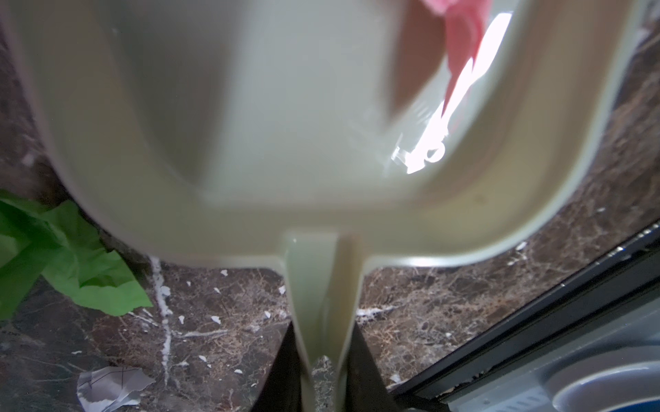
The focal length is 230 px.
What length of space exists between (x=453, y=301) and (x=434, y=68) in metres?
0.13

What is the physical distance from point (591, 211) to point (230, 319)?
0.20m

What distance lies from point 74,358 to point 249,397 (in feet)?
0.47

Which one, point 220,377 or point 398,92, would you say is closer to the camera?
point 398,92

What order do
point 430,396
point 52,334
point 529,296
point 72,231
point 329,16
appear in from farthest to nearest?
1. point 430,396
2. point 52,334
3. point 529,296
4. point 72,231
5. point 329,16

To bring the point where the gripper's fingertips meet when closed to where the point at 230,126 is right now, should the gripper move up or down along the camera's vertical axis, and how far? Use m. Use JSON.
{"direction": "up", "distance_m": 0.074}

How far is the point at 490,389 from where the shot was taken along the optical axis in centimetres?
19.7

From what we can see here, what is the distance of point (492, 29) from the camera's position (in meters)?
0.06

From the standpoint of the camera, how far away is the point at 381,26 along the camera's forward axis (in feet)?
0.21

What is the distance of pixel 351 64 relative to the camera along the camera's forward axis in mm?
70

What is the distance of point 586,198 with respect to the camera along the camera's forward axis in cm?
10.2

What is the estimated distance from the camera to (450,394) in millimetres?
210

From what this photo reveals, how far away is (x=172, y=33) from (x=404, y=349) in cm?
20.8

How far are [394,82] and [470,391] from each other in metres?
0.26

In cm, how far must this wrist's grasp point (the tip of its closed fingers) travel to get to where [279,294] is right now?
5.1

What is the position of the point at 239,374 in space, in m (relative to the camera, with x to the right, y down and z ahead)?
(-0.070, 0.138, 0.194)

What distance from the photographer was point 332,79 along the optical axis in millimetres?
72

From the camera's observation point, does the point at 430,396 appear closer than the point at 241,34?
No

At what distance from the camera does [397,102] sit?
0.07 meters

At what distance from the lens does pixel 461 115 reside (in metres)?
0.07

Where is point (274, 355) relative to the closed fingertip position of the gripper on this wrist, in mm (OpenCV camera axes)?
(-37, 61, 83)

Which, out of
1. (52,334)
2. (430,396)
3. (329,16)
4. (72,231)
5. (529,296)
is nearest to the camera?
(329,16)

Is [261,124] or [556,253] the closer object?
[261,124]

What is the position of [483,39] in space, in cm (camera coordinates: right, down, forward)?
(4.5, -4.2, 6.5)

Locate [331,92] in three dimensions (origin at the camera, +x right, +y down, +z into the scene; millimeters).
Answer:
(2, -32, 74)

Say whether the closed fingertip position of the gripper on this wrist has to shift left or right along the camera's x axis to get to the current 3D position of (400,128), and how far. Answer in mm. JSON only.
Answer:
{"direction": "right", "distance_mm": 26}
